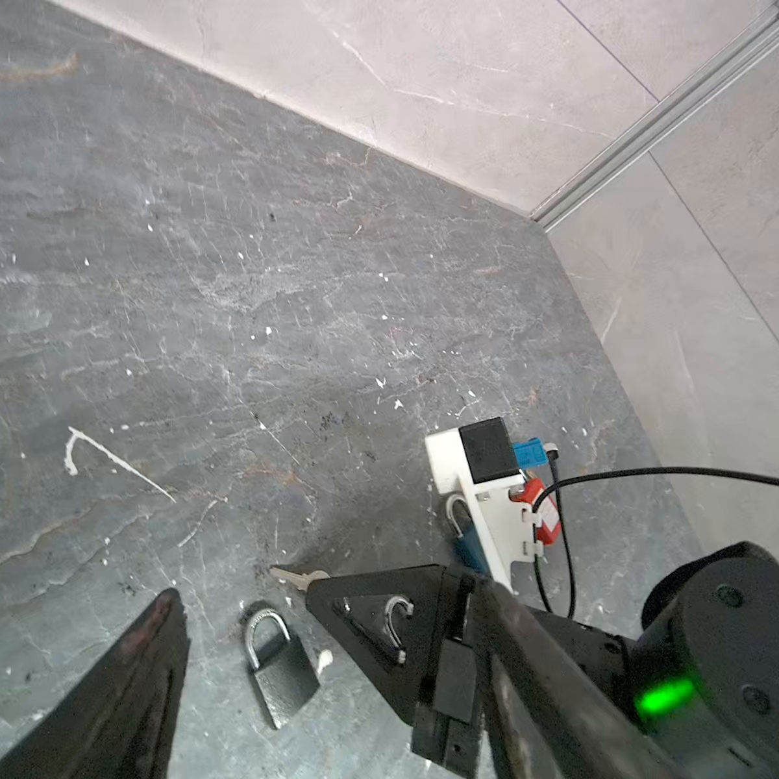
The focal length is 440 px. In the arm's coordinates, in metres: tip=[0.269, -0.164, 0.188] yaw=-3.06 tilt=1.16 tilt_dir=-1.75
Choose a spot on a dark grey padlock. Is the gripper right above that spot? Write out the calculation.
Dark grey padlock: pixel (282, 667)
Going straight down, the gripper lands at: (145, 668)
Gap right in the image ≈ 0.070 m
Gap up in the image ≈ 0.000 m
Image right, in the arm's axes = (cos(yaw), sin(yaw)) = (cos(-3.06), sin(-3.06)) = (-0.997, -0.082)
Image up, in the arm's axes = (-sin(yaw), cos(yaw)) = (0.082, -0.997)
Move = gap right × image right + gap up × image up = 0.070 × (-0.997, -0.082) + 0.000 × (0.082, -0.997) = (-0.070, -0.006) m
Goal = tip + move = (0.269, -0.164) + (-0.070, -0.006) = (0.199, -0.170) m
Distance to move = √((-0.070)² + (-0.006)²) = 0.070 m
Lined up (within 0.02 m)? 0.070 ≥ 0.02, so no
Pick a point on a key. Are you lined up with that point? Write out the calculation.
Key: pixel (294, 578)
Going straight down, the gripper lands at: (145, 668)
Gap right in the image ≈ 0.079 m
Gap up in the image ≈ 0.046 m
Image right, in the arm's axes = (cos(yaw), sin(yaw)) = (cos(-3.06), sin(-3.06)) = (-0.997, -0.082)
Image up, in the arm's axes = (-sin(yaw), cos(yaw)) = (0.082, -0.997)
Move = gap right × image right + gap up × image up = 0.079 × (-0.997, -0.082) + 0.046 × (0.082, -0.997) = (-0.075, -0.052) m
Goal = tip + move = (0.269, -0.164) + (-0.075, -0.052) = (0.194, -0.216) m
Distance to move = √((-0.075)² + (-0.052)²) = 0.091 m
Lined up (within 0.02 m)? 0.091 ≥ 0.02, so no
